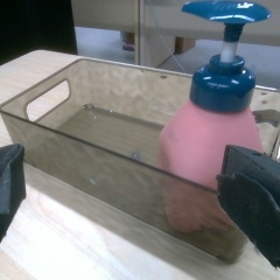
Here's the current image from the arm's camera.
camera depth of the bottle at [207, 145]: 170 millimeters.
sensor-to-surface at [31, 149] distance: 267 millimeters.
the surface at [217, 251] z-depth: 212 millimeters.
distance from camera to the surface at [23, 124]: 236 millimeters.
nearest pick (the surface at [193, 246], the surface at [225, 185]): The surface at [225, 185].
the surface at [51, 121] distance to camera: 333 millimeters.
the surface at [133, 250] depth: 217 millimeters.
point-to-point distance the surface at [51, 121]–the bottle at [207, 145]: 231 millimeters.
